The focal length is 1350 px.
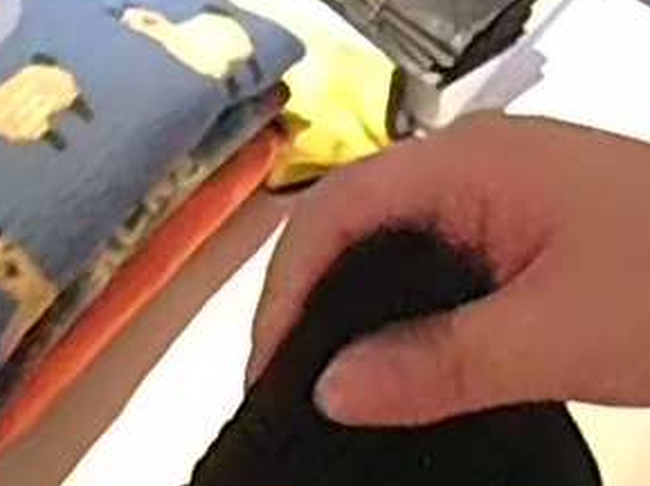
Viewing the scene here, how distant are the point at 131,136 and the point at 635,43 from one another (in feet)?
1.46

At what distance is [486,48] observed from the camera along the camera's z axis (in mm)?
943

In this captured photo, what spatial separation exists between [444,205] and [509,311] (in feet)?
0.09

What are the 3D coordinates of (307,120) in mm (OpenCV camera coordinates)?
(-13, -87, 949)

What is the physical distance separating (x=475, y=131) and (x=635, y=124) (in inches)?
30.58

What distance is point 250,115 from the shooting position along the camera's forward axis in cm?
86.7

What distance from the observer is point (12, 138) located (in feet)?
2.49

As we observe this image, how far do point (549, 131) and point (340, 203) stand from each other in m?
0.06

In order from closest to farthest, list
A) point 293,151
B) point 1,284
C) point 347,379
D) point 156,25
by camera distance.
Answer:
1. point 347,379
2. point 1,284
3. point 156,25
4. point 293,151

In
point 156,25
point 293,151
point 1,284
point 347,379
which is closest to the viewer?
point 347,379

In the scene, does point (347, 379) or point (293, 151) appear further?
point (293, 151)

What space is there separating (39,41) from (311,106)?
0.23 m

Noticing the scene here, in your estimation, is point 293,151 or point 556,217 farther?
point 293,151

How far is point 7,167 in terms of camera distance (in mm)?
758

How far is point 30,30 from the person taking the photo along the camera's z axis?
0.82 metres

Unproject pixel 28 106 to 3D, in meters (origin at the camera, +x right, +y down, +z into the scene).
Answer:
(-0.172, -0.078, 0.768)

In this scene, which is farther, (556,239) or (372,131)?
(372,131)

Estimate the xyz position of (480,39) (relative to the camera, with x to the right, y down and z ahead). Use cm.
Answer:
(10.9, -14.3, 94.7)

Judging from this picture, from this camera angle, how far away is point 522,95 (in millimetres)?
1033

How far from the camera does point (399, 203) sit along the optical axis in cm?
29.7

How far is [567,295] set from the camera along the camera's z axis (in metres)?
0.30

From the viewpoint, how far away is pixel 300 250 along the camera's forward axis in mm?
296

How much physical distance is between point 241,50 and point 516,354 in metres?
0.56
